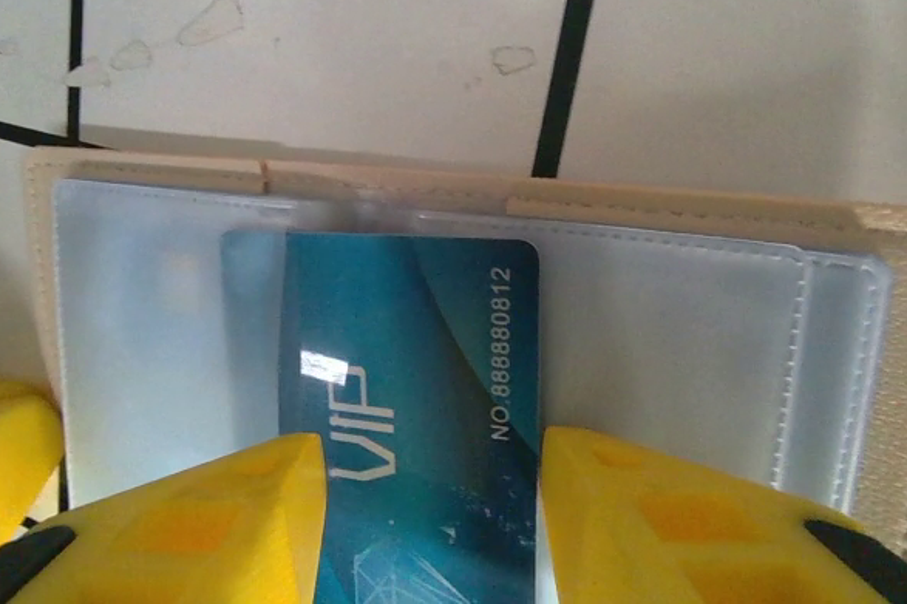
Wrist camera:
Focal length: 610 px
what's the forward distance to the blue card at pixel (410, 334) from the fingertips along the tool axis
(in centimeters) Around 1.0 centimeters to go.
